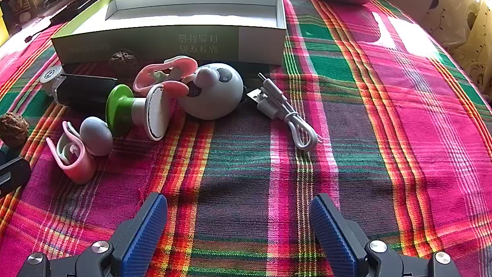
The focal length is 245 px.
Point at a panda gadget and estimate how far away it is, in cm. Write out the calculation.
Pixel: (214, 91)
Opposite edges: (199, 118), (228, 65)
Apparent span = √((228 − 199)² + (118 − 65)²) = 60 px
True span ≈ 4.2 cm
Distance = focal length × true span / apparent span = 245 × 4.2 / 60 = 17.1 cm
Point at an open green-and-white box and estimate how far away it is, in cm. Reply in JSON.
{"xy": [175, 43], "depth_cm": 19.5}
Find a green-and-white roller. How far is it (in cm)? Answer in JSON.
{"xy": [137, 111], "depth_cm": 13.4}
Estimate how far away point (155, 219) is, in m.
0.099
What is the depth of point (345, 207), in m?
0.121
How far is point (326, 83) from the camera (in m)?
0.185
